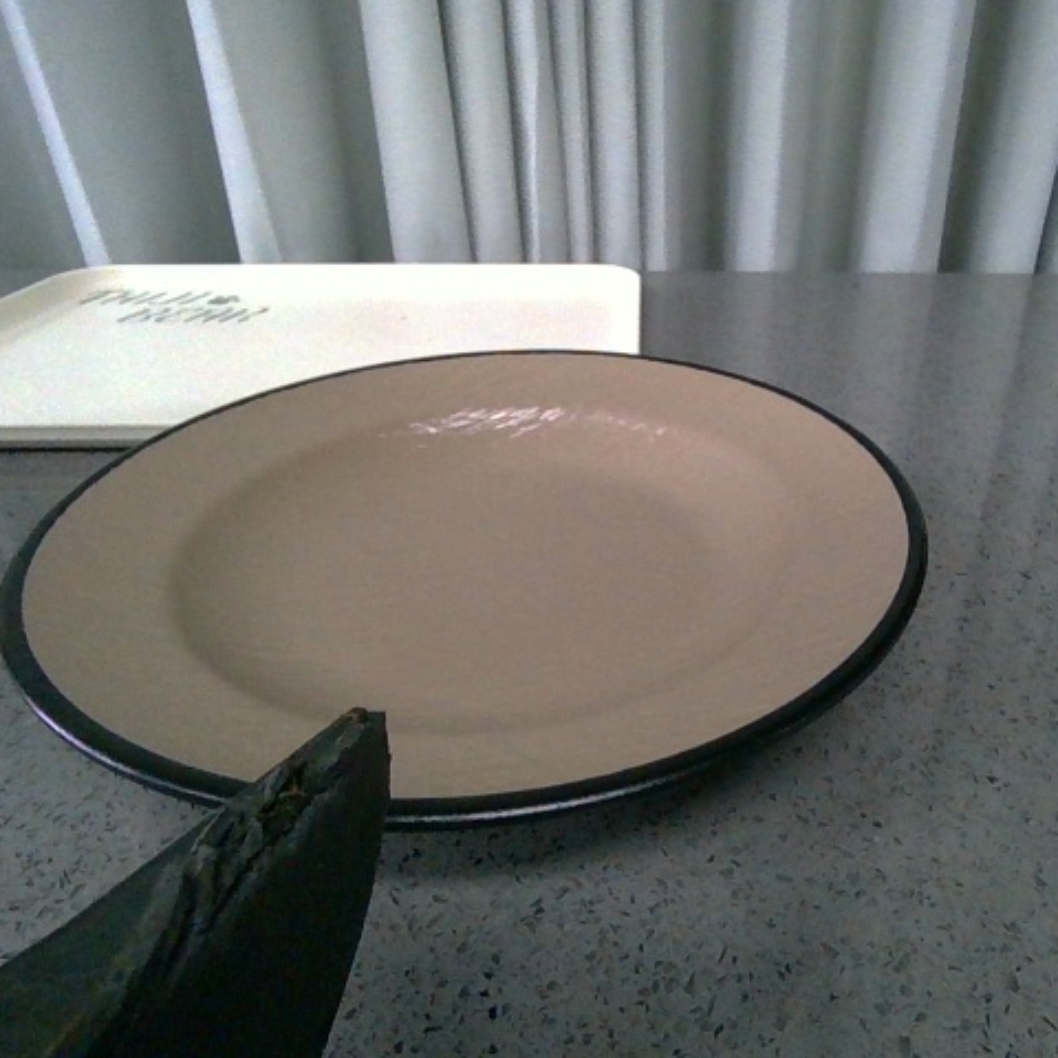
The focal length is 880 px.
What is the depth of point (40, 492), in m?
0.344
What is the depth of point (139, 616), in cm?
20.7
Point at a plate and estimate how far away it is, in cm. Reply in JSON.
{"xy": [479, 552], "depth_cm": 27.6}
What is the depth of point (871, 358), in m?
0.496
